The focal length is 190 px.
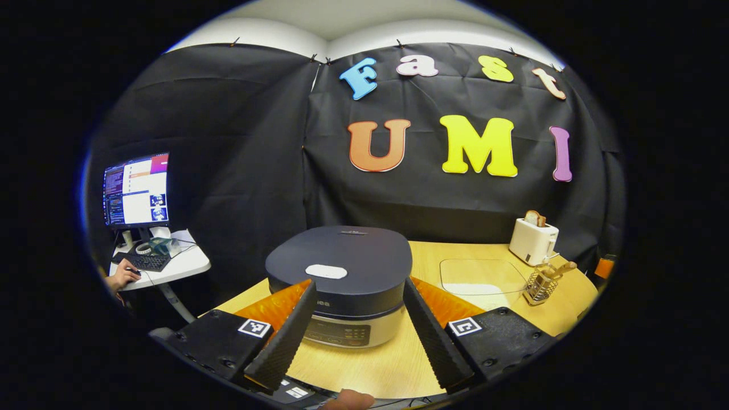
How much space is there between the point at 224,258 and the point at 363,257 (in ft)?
2.709

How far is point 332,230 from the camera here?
1.116ft

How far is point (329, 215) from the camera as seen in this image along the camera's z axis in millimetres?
898

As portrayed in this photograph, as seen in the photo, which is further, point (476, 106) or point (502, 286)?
point (476, 106)

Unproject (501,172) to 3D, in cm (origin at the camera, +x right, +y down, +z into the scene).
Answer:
(54.9, -15.5, 55.3)

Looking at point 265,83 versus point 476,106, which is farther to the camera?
point 265,83

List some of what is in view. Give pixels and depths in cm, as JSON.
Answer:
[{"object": "rice cooker", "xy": [342, 273], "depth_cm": 18.7}]

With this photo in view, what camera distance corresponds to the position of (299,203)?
927 millimetres

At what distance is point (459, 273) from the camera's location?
0.430m

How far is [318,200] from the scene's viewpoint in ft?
3.005

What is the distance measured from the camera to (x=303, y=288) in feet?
0.419

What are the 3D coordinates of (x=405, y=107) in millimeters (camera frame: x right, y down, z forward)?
(198, -526, 709)

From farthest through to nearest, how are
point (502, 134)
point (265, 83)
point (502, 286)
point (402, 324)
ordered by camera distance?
point (265, 83)
point (502, 134)
point (502, 286)
point (402, 324)

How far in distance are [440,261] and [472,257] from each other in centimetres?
13.9

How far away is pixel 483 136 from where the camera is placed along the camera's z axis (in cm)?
55.9

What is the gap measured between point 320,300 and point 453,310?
127 mm

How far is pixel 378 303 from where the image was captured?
0.159 meters

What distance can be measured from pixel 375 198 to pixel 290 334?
727 mm
